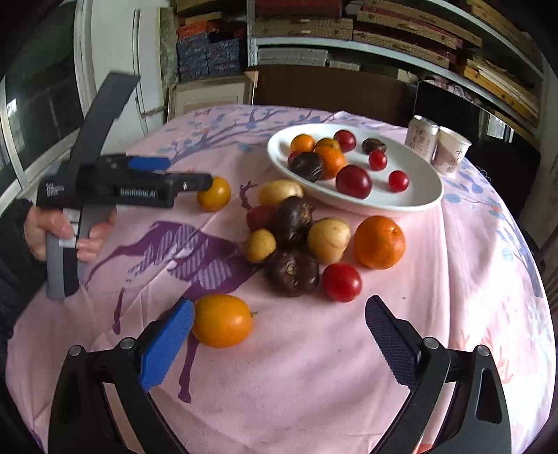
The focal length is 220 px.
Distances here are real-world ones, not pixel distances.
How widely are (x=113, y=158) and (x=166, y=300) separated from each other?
16.7cm

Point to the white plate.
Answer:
[411,204]

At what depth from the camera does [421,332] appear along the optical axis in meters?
0.130

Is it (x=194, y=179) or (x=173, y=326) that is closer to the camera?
(x=173, y=326)

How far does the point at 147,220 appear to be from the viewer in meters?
0.220

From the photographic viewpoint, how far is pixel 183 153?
341 millimetres

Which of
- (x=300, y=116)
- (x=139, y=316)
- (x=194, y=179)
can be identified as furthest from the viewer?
(x=300, y=116)

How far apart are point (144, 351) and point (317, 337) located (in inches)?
4.41

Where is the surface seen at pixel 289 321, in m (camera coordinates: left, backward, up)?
(-0.007, -0.147, -0.059)

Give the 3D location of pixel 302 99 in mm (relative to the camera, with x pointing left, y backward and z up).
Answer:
(-119, -985, 748)

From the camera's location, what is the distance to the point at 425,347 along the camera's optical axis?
61 millimetres

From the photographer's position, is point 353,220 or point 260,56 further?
point 260,56

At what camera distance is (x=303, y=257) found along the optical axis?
163 millimetres

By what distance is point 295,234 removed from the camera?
6.84 inches

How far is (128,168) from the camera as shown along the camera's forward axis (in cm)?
14.2

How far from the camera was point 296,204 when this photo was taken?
0.585ft

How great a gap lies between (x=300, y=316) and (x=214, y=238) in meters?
0.109

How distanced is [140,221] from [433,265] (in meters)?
0.329
